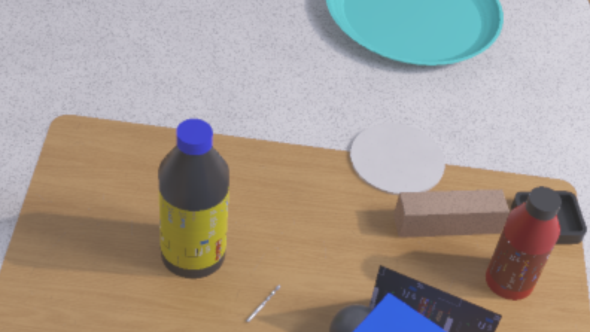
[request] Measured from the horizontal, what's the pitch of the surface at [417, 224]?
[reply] about 90 deg
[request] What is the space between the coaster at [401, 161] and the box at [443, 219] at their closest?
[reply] about 2.6cm
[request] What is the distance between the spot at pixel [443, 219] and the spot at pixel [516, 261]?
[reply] about 9.7cm
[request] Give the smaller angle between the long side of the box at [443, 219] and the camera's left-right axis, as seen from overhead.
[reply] about 7 deg
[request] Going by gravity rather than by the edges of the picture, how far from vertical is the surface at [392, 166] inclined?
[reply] about 90 deg
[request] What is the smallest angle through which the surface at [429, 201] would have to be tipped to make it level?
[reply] about 0 deg
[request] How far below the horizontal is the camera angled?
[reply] about 47 deg
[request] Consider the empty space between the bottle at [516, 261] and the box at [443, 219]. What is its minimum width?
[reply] about 3.3cm
